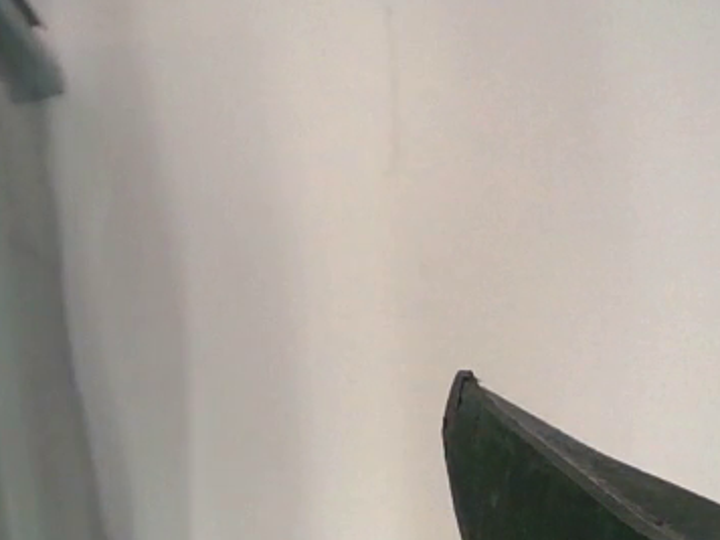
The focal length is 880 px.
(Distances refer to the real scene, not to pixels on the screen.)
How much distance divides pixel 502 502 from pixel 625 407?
410mm

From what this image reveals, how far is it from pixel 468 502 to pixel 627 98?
0.447 meters

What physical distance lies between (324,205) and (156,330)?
0.123m

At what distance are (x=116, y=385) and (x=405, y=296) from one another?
175 mm

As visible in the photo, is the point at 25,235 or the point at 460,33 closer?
the point at 25,235

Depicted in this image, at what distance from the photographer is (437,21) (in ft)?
1.777

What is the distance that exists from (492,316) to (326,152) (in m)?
0.134

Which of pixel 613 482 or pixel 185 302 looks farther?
pixel 185 302

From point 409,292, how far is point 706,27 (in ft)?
0.765

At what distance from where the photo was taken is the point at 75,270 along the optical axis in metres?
0.500

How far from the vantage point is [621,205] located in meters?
0.531

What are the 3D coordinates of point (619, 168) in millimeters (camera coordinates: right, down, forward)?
(145, -57, 534)

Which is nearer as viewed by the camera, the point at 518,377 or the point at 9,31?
the point at 9,31

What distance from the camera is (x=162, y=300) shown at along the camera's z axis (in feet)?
1.645

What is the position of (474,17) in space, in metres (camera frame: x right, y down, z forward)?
(0.065, -0.150, 0.544)

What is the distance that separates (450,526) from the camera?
0.493 meters

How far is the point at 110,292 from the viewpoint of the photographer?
0.500 meters

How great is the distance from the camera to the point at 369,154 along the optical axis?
0.525 m

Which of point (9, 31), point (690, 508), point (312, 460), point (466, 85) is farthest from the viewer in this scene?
point (466, 85)

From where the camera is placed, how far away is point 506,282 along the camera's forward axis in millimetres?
518

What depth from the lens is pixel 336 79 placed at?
1.742 ft

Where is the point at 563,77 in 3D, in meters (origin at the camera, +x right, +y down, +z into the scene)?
(0.115, -0.112, 0.541)

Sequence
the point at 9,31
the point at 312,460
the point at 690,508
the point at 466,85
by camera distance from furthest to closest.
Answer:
the point at 466,85
the point at 312,460
the point at 9,31
the point at 690,508
